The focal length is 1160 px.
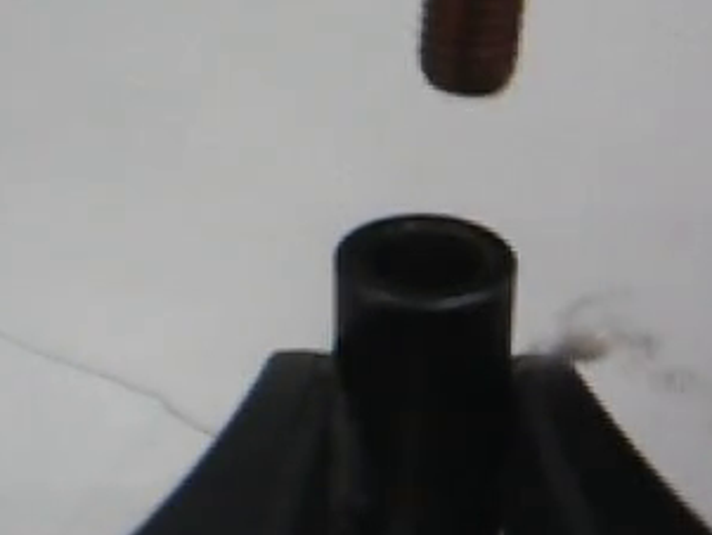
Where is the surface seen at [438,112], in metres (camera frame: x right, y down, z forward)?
(0.049, -0.091, 0.680)

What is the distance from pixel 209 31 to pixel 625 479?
0.633 metres

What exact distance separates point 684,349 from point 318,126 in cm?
25.6

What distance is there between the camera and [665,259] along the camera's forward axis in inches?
26.82

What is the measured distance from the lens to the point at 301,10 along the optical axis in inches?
26.55

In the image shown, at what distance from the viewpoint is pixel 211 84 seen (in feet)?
2.332

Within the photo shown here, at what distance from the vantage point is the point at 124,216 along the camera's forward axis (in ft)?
2.509

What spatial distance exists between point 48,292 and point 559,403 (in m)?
0.732

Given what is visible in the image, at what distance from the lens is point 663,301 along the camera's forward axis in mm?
693

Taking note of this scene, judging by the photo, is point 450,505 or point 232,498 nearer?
point 232,498

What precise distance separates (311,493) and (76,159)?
2.244 feet

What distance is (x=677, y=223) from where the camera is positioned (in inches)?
26.38

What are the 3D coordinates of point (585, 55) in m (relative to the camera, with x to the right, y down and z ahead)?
(0.128, -0.118, 0.640)

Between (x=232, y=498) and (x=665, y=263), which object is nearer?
(x=232, y=498)

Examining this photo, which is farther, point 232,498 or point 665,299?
point 665,299

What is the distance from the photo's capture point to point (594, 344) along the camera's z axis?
718 mm

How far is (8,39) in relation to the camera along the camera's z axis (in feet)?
2.400
